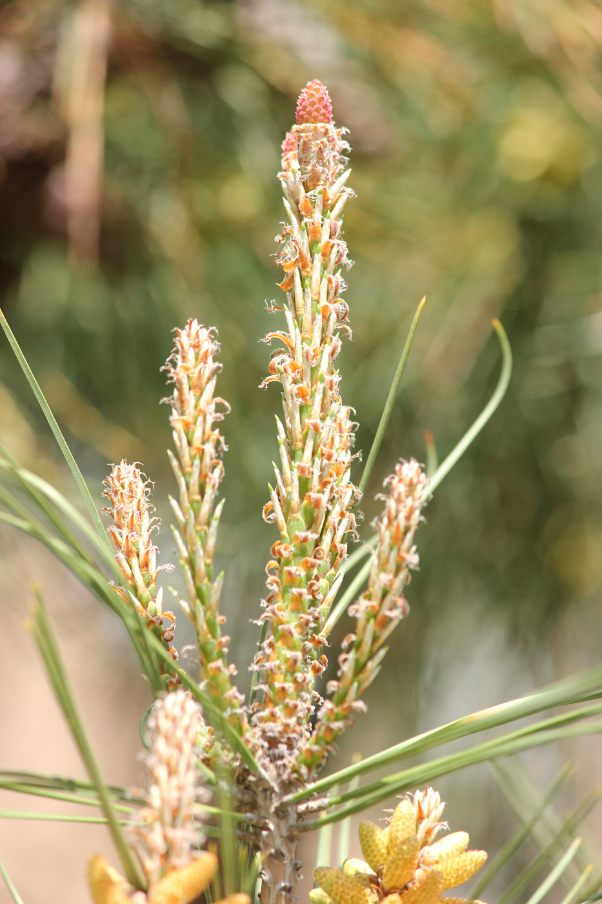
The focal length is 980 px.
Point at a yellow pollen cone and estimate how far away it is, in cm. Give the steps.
Location: (401, 864)
Opposite edges: (388, 890), (414, 837)
Apparent size = √((414 - 388)² + (890 - 837)²) = 59 px
True size ≈ 1.3 cm
Depth = focal length × true size / apparent size = 980 × 1.3 / 59 = 21.6 cm
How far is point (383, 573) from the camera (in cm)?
19.6
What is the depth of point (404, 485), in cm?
19.8
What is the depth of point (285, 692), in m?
0.208
